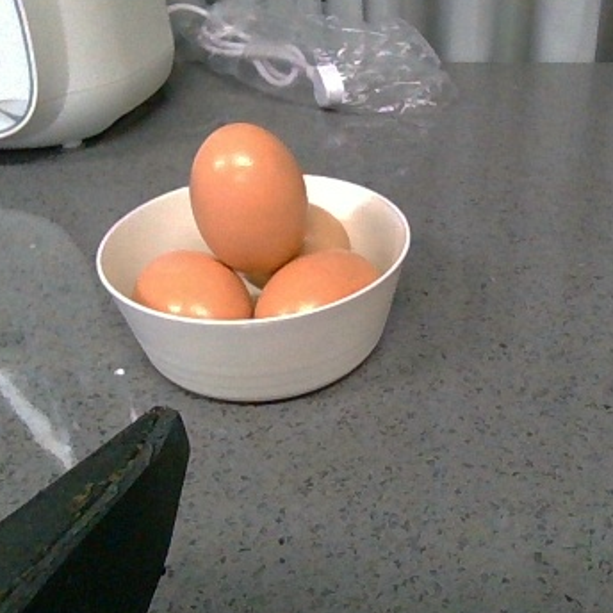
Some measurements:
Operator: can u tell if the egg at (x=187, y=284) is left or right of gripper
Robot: The answer is left.
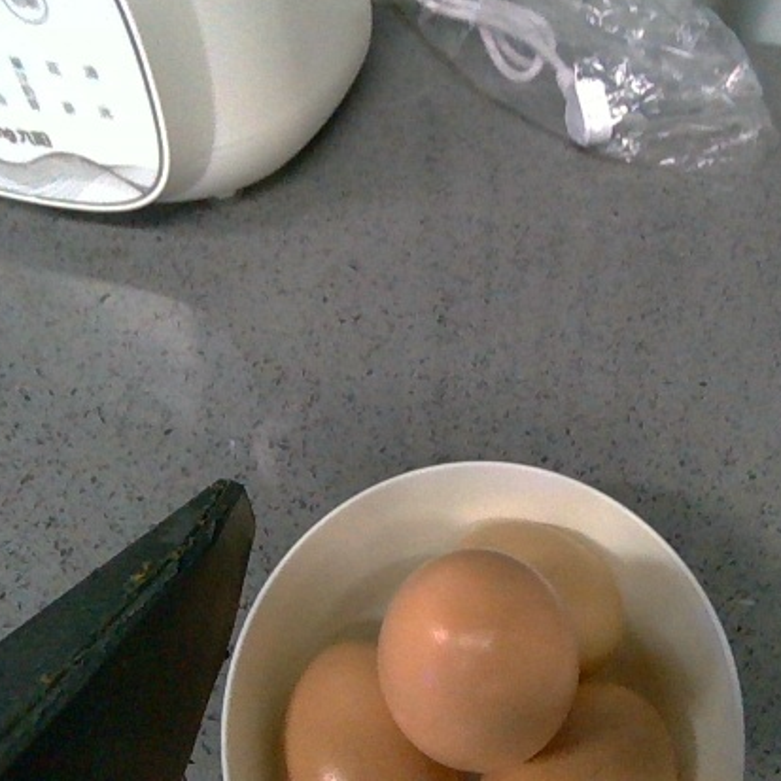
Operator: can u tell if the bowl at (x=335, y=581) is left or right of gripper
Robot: The answer is left.
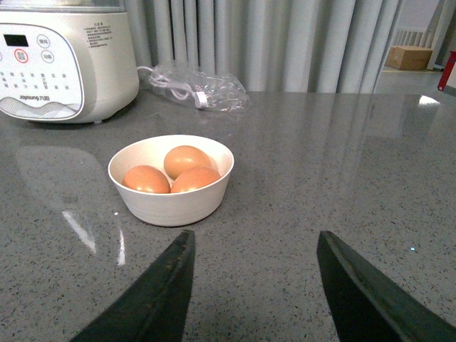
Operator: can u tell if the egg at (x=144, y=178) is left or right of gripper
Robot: The answer is left.
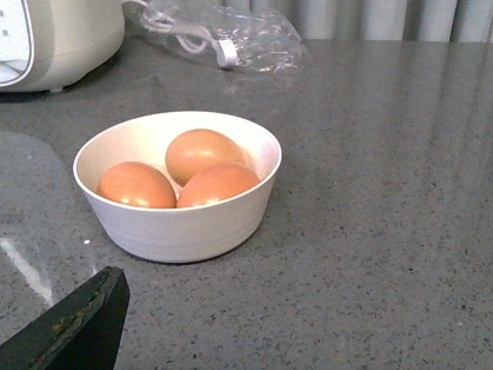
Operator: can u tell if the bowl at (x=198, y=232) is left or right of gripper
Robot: The answer is left.
